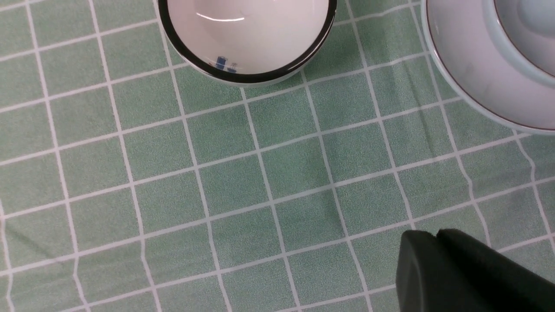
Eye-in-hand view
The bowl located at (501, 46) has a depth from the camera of 261 millimetres.
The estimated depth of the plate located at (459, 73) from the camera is 284 millimetres.
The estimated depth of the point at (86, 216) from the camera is 286 millimetres.
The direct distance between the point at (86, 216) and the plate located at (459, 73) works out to 289 millimetres.
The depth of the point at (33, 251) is 282 millimetres.
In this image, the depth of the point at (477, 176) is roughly 293 millimetres.
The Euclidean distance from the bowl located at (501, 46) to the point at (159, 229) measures 267 millimetres.
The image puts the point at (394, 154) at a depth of 294 millimetres.
